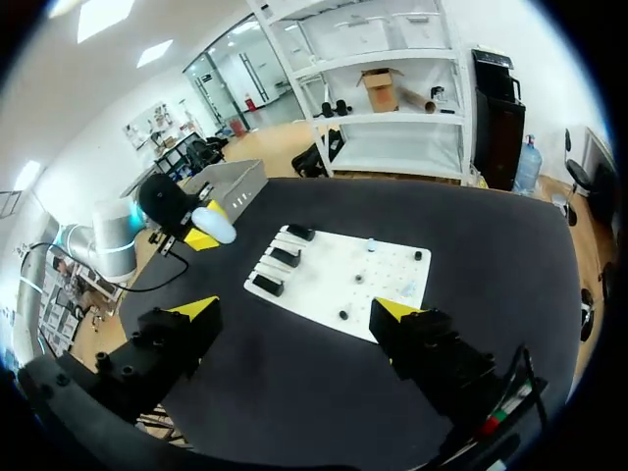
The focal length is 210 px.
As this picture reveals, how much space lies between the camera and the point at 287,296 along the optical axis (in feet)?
1.077

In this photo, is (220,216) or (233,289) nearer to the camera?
(220,216)

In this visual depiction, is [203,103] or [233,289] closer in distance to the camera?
[233,289]

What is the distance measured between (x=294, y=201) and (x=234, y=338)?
0.335 m

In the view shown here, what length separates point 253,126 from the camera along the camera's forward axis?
412.4cm

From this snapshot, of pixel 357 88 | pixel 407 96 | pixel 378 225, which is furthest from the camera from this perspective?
pixel 357 88

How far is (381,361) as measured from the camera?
213 mm

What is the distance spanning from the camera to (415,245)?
0.307 meters

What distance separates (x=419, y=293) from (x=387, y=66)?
67.05 inches

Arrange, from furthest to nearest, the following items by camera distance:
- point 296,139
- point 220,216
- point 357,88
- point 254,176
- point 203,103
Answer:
point 203,103 → point 296,139 → point 357,88 → point 254,176 → point 220,216

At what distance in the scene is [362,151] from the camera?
5.546ft

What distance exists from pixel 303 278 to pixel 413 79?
1.706 meters

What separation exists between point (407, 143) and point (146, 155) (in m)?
4.551

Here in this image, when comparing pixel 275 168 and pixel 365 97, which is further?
pixel 275 168

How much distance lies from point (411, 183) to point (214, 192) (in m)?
0.666

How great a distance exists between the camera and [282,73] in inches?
116.91

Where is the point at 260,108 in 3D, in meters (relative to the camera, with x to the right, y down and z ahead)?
(-0.903, -2.647, 3.956)

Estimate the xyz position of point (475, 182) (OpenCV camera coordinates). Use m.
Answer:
(1.219, -0.329, 1.050)

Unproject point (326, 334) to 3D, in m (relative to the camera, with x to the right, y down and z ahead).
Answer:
(0.035, 0.150, 0.267)

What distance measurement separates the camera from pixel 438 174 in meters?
1.220

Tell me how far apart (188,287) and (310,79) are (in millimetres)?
3218

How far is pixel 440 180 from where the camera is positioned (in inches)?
52.56

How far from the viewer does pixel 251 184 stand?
1.875 ft
